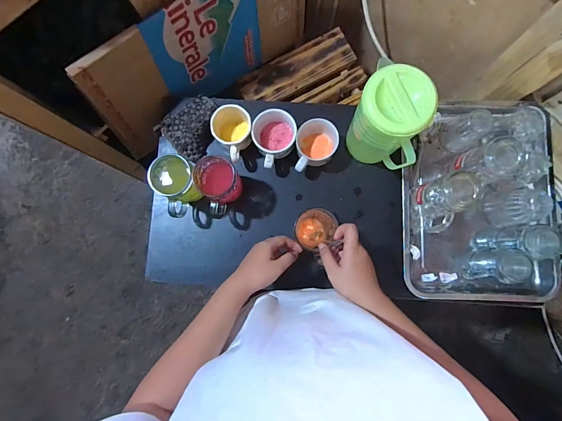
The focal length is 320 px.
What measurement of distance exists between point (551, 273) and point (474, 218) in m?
0.16

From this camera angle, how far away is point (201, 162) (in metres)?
0.57

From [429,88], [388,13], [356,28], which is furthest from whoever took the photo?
[356,28]

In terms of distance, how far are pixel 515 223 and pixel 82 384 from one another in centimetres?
156.3

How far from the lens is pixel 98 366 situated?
130.7cm

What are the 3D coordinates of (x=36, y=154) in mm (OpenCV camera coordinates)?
(-1041, -236, 1376)

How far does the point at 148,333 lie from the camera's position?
4.302 feet

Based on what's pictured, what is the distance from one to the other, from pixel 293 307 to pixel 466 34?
684 mm

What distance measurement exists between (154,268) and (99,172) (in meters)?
0.92

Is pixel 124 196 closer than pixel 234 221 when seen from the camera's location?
No

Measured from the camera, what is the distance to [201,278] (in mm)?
654

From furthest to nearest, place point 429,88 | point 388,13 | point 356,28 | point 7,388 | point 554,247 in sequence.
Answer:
point 7,388 > point 356,28 > point 388,13 > point 554,247 > point 429,88

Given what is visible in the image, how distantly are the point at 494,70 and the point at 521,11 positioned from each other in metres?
0.11

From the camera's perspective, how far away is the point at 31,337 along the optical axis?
1.29 meters

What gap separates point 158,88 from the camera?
0.83 meters

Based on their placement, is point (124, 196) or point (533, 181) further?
point (124, 196)

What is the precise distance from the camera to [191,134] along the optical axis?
0.65 metres

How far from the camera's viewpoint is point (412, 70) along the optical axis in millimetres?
471

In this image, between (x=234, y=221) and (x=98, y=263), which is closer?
(x=234, y=221)

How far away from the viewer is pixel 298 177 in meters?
0.67

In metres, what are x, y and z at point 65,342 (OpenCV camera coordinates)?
(-0.870, 0.536, 1.308)

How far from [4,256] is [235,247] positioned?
1.22 meters

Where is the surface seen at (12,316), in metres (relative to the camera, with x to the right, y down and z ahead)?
(-1.076, 0.423, 1.297)
